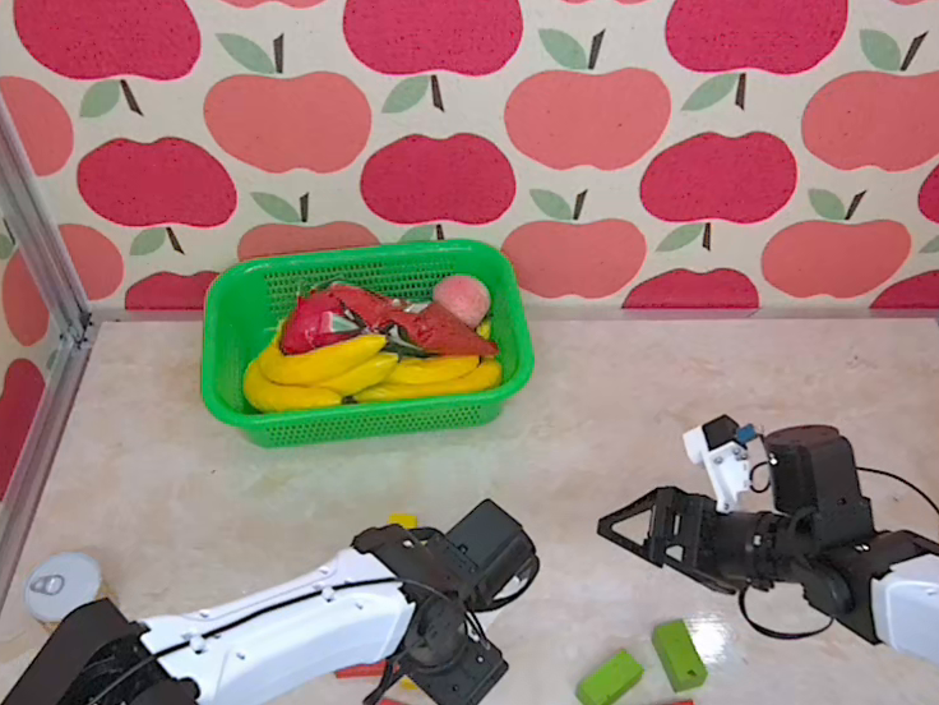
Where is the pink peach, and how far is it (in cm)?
(468, 296), 116.0 cm
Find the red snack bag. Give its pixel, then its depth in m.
(331, 314), 1.109 m
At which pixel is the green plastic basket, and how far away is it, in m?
(245, 296), 1.152 m
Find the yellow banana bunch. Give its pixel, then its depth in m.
(317, 377), 1.073 m
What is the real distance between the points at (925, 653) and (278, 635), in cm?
41.6
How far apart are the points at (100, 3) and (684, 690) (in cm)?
90.7
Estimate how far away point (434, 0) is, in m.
0.962
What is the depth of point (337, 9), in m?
0.967
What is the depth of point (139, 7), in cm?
95.9
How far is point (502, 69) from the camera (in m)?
1.021
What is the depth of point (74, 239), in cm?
118.1
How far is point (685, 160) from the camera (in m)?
1.109
